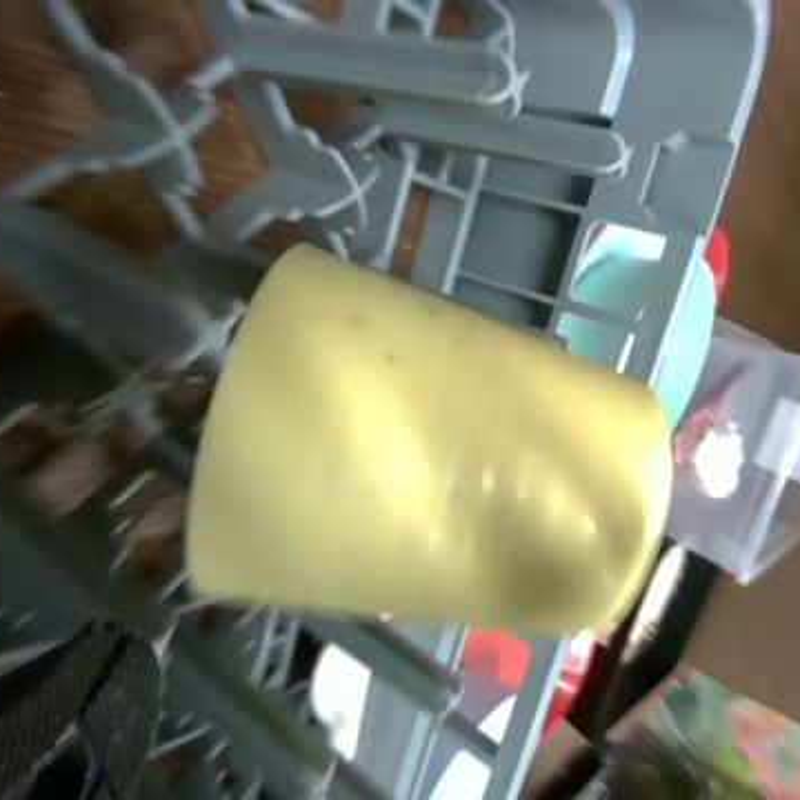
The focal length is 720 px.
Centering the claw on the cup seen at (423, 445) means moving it 13 millimeters left and 10 millimeters up.
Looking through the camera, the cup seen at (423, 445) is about 127 millimeters away.
